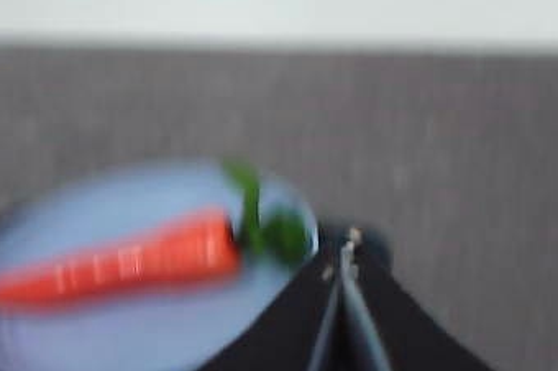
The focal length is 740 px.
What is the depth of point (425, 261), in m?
0.467
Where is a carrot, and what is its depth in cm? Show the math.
Location: (191, 250)
Edge pixels: (6, 308), (233, 238)
Span in the image = sqrt((233 - 6)^2 + (308 - 238)^2) = 238 px
Actual span ≈ 13.0 cm
Distance = focal length * actual span / span in the image = 740 * 13.0 / 238 = 40.4 cm
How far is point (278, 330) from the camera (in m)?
0.096
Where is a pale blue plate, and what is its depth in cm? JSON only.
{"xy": [128, 345], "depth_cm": 39.9}
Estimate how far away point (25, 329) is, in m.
0.408
